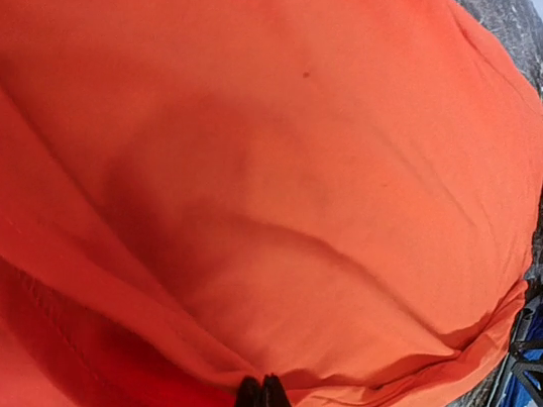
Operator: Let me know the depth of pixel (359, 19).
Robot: 13.6 cm
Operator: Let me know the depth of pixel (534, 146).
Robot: 29.4 cm
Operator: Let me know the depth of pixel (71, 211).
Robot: 9.0 cm
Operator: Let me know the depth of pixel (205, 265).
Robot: 11.7 cm
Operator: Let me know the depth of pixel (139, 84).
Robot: 9.5 cm
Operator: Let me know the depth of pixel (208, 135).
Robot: 11.1 cm
